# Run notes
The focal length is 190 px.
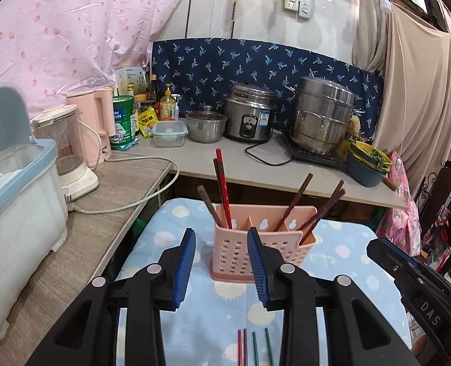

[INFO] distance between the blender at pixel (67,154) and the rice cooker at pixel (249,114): 0.73 m
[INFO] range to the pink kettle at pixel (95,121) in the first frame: 0.46 m
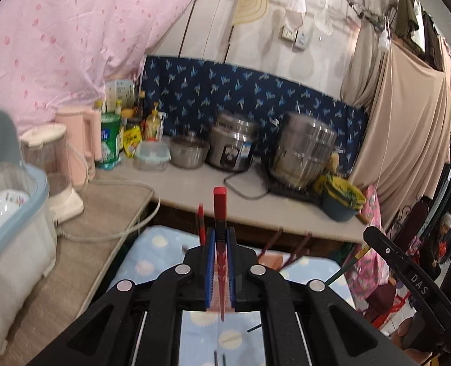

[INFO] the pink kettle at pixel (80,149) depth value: 0.45 m
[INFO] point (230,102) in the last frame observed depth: 1.03 m
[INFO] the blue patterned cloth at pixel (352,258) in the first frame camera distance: 0.40 m
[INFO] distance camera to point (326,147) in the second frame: 0.75 m
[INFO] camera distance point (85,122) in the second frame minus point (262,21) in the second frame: -0.43 m
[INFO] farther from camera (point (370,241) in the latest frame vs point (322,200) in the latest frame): point (322,200) in the latest frame
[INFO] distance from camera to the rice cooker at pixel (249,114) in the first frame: 0.79 m
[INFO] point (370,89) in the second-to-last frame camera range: 0.81 m
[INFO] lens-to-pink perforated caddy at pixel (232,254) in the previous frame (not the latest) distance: 0.30 m
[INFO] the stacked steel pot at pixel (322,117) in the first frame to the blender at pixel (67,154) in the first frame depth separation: 0.22 m
